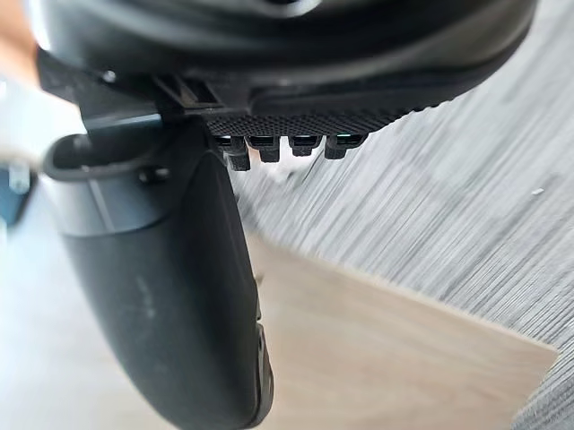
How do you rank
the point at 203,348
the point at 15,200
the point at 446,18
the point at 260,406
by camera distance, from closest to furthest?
the point at 446,18, the point at 203,348, the point at 260,406, the point at 15,200

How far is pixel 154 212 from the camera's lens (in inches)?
1.82

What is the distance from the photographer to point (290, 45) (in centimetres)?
4.1

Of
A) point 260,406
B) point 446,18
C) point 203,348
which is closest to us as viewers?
point 446,18

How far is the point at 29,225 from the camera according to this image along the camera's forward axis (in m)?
0.180

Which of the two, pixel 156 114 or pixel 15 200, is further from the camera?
pixel 15 200

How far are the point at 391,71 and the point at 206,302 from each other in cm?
5.8

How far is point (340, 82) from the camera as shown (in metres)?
0.048

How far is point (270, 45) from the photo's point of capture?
0.134ft

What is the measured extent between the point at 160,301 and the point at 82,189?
25 mm

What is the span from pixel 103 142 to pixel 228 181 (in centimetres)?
2.6

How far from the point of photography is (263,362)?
0.299 feet

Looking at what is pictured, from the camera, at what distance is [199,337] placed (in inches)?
2.37

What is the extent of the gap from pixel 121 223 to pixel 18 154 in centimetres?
18.8

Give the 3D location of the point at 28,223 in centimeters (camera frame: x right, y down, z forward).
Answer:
(-17.7, 0.4, 18.0)

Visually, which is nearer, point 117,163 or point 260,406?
point 117,163

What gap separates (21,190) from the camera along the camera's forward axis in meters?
0.166

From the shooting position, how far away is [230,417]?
0.073 metres

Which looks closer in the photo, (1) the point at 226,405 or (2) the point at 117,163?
(2) the point at 117,163

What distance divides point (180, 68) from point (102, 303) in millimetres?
45

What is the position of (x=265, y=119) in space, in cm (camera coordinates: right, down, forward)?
(-0.6, -2.4, 6.6)

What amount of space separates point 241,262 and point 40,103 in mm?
184

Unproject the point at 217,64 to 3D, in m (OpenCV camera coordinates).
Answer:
(-0.012, -0.024, 0.043)
